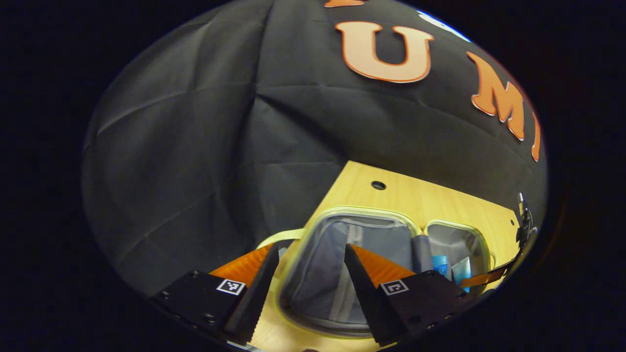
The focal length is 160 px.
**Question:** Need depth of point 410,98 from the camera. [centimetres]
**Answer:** About 39.0 centimetres.

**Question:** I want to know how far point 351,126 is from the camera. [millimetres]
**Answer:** About 567 millimetres.

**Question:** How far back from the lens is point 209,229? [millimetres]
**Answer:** About 559 millimetres.

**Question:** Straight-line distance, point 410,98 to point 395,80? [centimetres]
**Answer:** About 8.6 centimetres.

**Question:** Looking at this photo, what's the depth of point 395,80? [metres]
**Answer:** About 0.368 metres.

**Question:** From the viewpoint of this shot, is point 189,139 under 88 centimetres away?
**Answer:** Yes.

